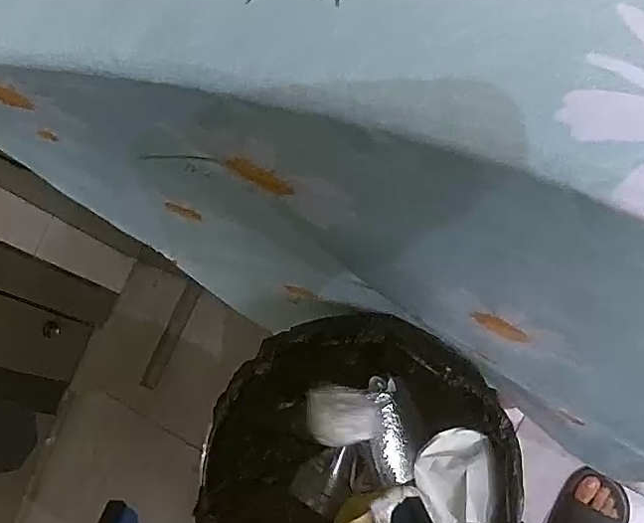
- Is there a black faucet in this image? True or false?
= false
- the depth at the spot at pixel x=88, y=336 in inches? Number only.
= 44.4
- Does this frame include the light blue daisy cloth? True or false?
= true
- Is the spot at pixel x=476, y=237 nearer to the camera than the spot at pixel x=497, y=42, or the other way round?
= spot at pixel x=497, y=42
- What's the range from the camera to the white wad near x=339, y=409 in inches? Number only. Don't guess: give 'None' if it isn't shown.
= 19.5
